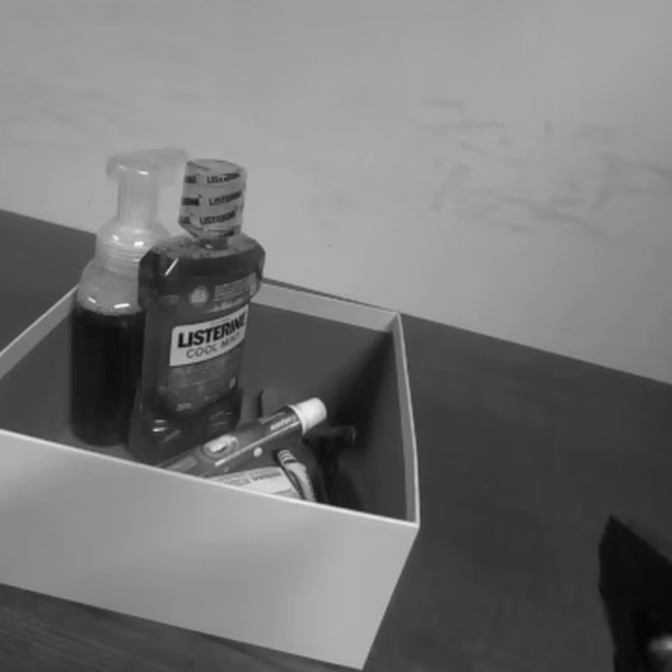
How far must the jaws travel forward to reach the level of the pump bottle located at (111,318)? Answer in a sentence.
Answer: In the pointing direction, the distance still to close between the jaws and the pump bottle located at (111,318) is 23.0cm.
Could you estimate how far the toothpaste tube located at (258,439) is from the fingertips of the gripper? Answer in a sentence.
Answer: The toothpaste tube located at (258,439) sits 27.4cm from the gripper's fingertips.
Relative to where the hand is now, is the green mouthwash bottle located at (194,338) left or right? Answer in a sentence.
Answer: Relative to the gripper, the green mouthwash bottle located at (194,338) is on the left.
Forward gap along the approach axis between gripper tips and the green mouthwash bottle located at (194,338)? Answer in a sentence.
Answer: The green mouthwash bottle located at (194,338) lies ahead of the gripper tips, along the gripper axis, by 22.0cm.
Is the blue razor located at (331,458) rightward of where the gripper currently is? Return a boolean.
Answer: true
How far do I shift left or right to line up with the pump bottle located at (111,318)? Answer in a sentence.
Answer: Laterally, the pump bottle located at (111,318) lies away from the gripper tips by 9.2cm left.
